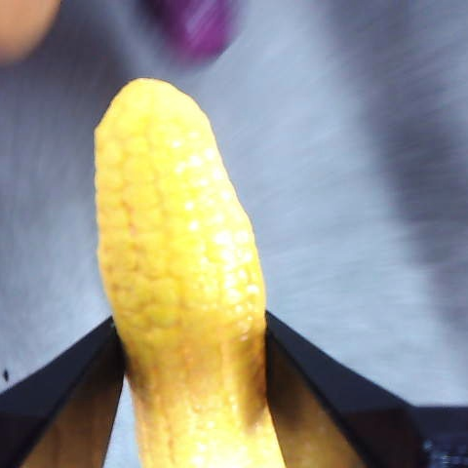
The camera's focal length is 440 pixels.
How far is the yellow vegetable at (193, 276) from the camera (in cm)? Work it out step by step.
Real span ≈ 3.8 cm
Edge pixels: (107, 294), (260, 263)
Apparent span = √((260 - 107)² + (294 - 263)²) = 156 px
Depth = focal length × real span / apparent span = 440 × 3.8 / 156 = 10.7 cm
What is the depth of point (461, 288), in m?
0.269
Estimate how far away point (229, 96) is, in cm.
21.5
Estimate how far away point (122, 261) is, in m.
0.102
